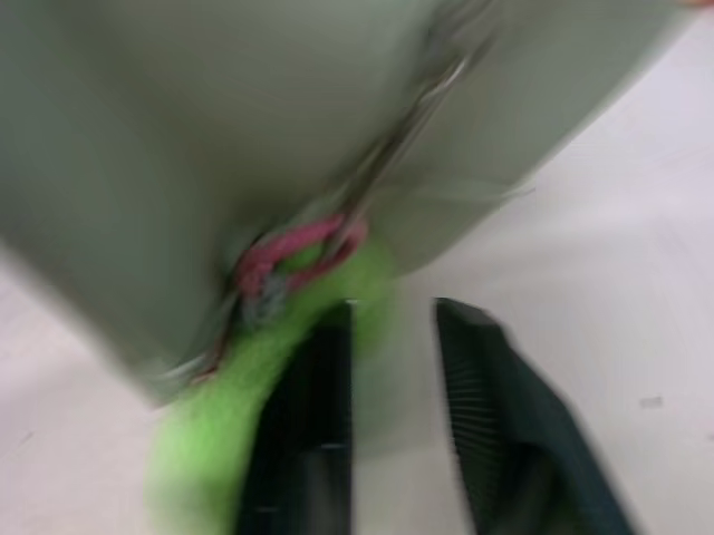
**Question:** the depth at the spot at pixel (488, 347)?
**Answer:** From the viewpoint of this photo, the spot at pixel (488, 347) is 7.6 cm away.

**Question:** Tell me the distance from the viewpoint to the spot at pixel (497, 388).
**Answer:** Relative to the camera, the spot at pixel (497, 388) sits at a depth of 6.9 cm.

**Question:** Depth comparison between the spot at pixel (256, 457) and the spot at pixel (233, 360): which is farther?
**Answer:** In this photo, of the spot at pixel (256, 457) and the spot at pixel (233, 360), the more distant one is the spot at pixel (233, 360).

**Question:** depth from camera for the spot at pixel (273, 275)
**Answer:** The camera depth at the spot at pixel (273, 275) is 8.4 cm.

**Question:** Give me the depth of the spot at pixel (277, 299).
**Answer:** The camera depth at the spot at pixel (277, 299) is 8.4 cm.

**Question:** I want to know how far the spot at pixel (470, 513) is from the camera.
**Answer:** In this image, the depth of the spot at pixel (470, 513) is roughly 7.7 cm.

